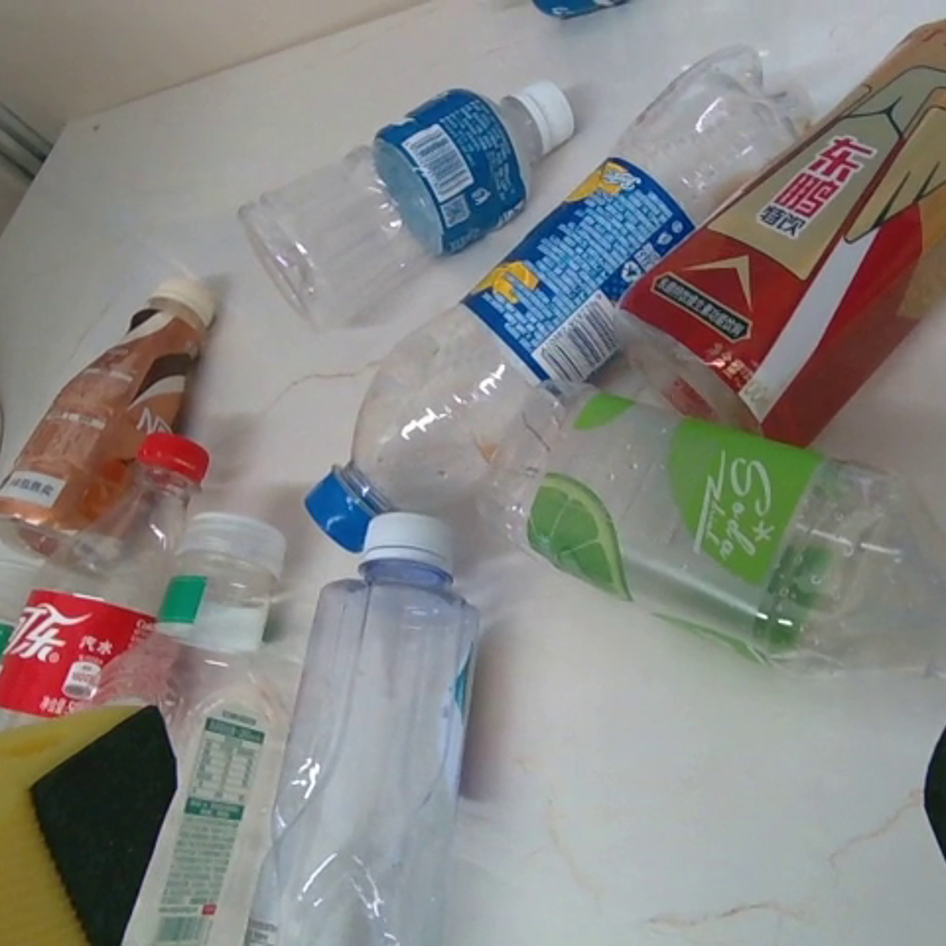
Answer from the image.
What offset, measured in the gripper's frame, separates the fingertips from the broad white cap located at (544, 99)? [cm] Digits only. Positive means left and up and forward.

0.2, 6.6, 33.4

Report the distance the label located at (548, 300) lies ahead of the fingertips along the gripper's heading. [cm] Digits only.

19.6

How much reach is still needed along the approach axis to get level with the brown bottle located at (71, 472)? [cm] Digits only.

24.1

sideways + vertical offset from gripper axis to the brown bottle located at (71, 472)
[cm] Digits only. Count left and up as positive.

21.6, -8.4

